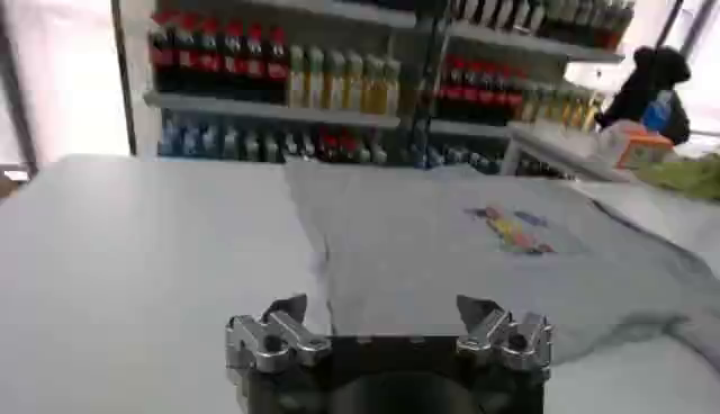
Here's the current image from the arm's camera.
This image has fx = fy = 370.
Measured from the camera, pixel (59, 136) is 1.711 m away.
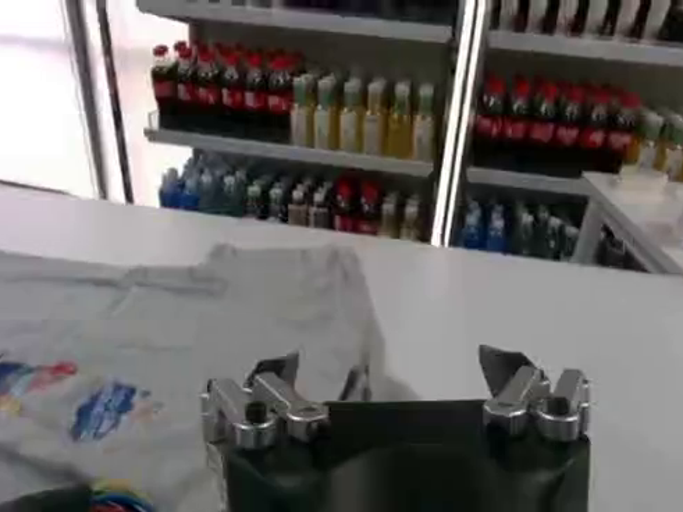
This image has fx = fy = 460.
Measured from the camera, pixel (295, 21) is 1.249 m away.
